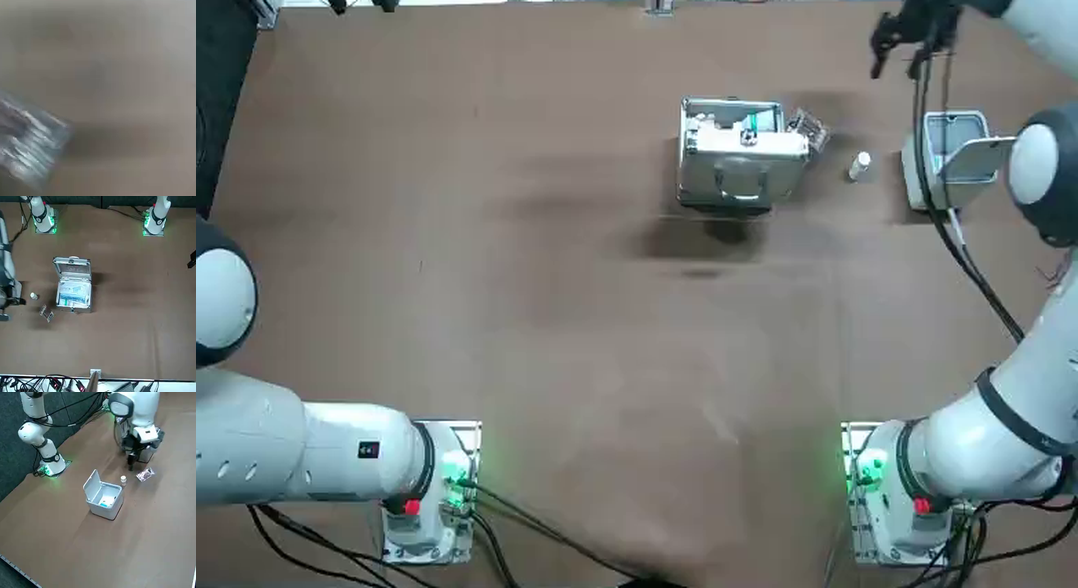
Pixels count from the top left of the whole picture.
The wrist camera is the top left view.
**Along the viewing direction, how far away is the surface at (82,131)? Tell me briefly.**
Around 0.334 metres.

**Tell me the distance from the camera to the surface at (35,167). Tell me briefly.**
Roughly 0.347 metres.

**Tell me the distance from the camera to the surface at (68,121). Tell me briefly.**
About 0.334 metres.

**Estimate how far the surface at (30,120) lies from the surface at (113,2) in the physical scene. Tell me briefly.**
Looks like 0.130 metres.

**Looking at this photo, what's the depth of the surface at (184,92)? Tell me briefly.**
Close to 0.317 metres.

